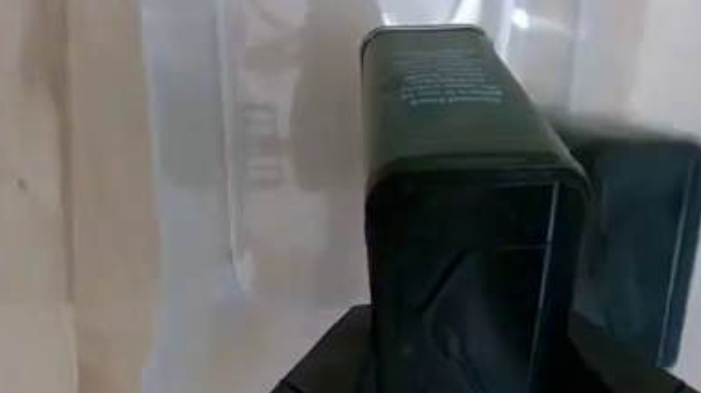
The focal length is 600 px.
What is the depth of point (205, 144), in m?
0.198
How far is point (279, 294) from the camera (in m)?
0.216
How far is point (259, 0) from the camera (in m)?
0.188
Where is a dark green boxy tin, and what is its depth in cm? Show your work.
Location: (478, 196)
Edges: (368, 249), (578, 242)
Apparent size = sqrt((578 - 368)^2 + (249 - 242)^2) = 210 px
Real size ≈ 2.9 cm
Depth = focal length * real size / apparent size = 600 * 2.9 / 210 = 8.3 cm
